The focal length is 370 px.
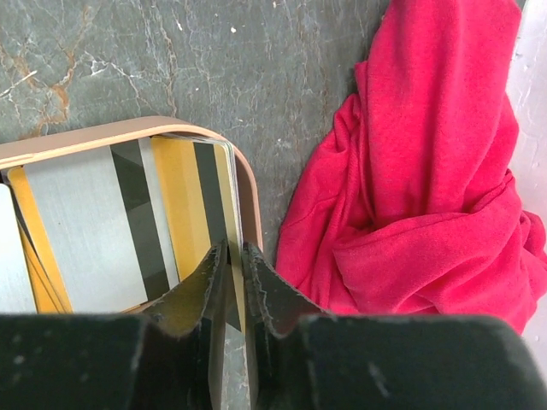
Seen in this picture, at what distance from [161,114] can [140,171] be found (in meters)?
0.03

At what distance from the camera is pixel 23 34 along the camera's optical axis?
0.459 feet

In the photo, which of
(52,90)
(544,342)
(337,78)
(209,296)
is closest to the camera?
(209,296)

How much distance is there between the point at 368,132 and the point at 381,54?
1.60 inches

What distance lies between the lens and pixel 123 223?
0.17 meters

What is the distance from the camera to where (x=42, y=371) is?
29 millimetres

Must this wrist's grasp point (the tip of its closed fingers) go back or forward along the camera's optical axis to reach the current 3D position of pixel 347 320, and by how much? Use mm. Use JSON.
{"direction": "back", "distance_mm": 114}

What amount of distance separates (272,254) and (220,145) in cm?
12.6

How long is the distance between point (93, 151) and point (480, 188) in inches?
7.38

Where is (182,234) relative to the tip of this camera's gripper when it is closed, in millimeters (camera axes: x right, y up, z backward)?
(-28, 3, -27)

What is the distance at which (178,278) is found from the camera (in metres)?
0.20

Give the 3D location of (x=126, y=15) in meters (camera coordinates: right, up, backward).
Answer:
(-0.065, 0.083, -0.156)

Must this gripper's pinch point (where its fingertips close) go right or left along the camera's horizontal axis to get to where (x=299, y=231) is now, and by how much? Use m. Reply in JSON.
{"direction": "right", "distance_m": 0.031}

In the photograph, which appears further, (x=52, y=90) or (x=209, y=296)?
(x=52, y=90)

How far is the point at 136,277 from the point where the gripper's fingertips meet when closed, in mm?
66

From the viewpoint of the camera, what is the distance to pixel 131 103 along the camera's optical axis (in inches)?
6.64

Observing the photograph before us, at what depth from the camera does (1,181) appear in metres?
0.14

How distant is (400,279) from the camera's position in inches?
7.35

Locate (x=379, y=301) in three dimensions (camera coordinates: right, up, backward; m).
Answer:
(0.054, -0.050, -0.197)

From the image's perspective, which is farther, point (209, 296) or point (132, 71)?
point (132, 71)

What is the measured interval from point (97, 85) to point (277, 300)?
0.434ft

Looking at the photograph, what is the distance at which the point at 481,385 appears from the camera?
32 millimetres

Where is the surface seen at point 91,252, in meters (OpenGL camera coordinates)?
(-0.086, -0.022, -0.165)

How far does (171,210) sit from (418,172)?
0.13 meters

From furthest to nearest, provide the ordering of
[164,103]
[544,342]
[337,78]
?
[544,342], [337,78], [164,103]

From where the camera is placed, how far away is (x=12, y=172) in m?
0.14

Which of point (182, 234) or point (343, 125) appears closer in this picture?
point (182, 234)
